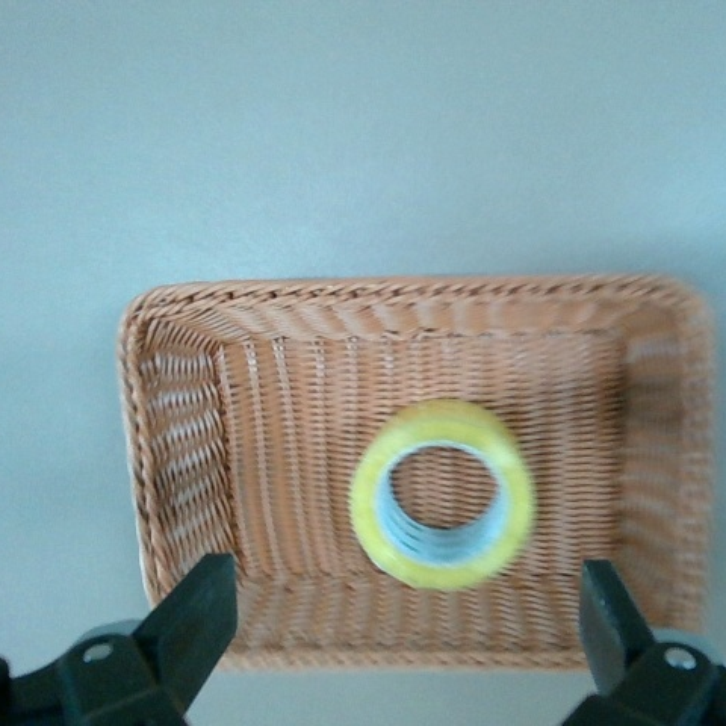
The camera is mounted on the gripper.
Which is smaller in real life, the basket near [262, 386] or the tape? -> The tape.
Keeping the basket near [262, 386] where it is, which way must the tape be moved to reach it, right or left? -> Left.
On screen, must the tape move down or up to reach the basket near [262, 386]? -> Up.
